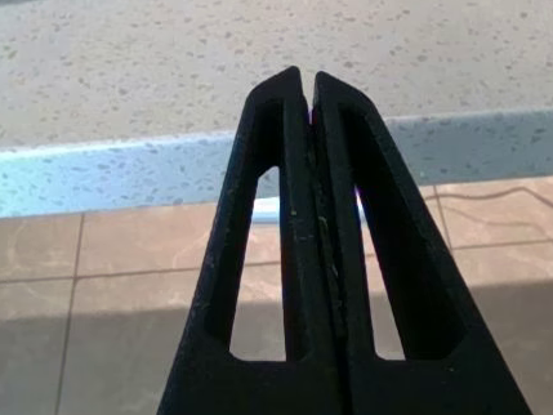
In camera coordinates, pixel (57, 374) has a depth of 1.260 meters.
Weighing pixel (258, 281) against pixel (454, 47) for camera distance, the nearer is pixel (454, 47).
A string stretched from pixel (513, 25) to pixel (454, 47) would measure 0.031 meters.
